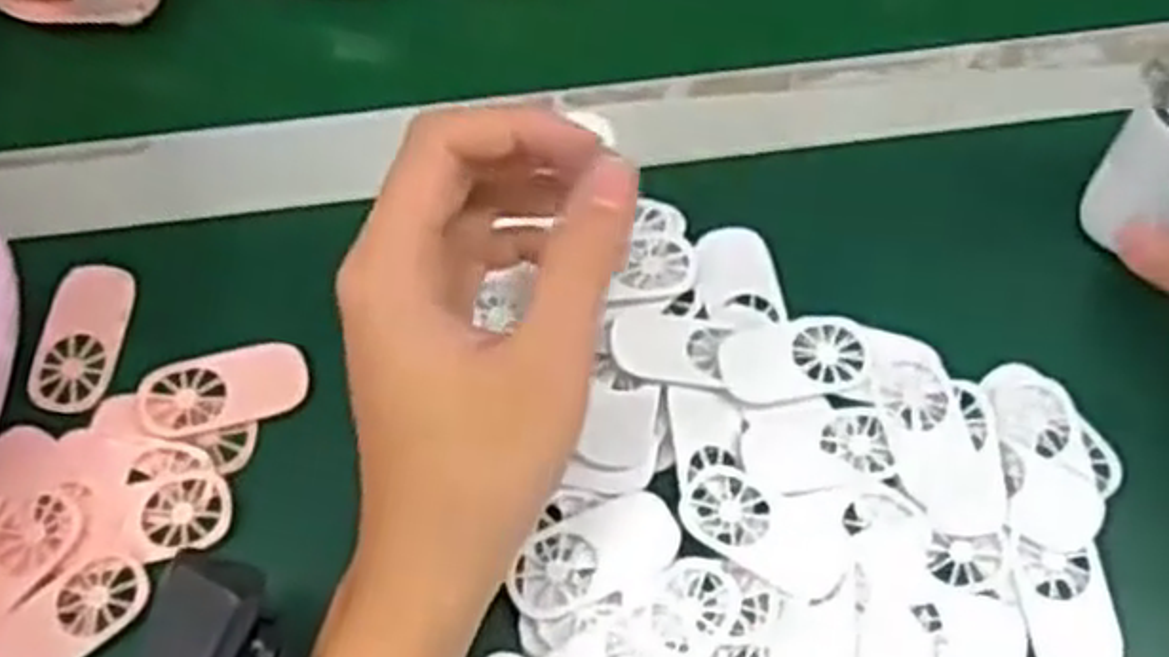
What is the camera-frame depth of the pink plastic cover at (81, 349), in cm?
46.6
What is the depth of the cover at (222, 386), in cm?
45.6
